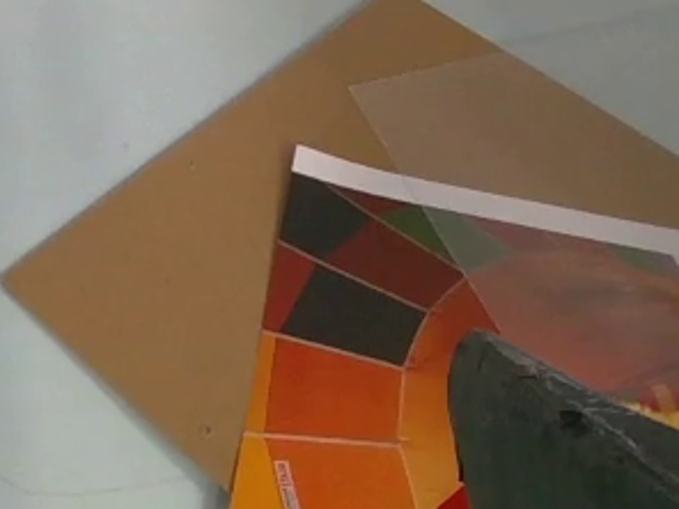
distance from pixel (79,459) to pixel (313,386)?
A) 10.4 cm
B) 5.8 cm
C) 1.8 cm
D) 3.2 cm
A
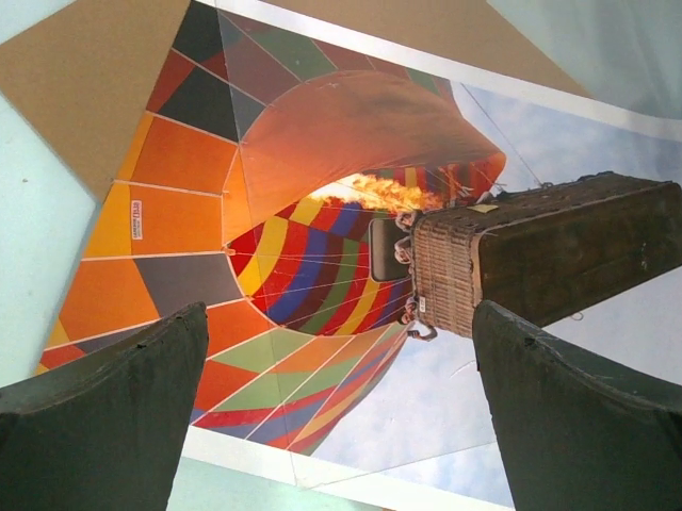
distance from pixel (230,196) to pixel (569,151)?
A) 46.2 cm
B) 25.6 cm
B
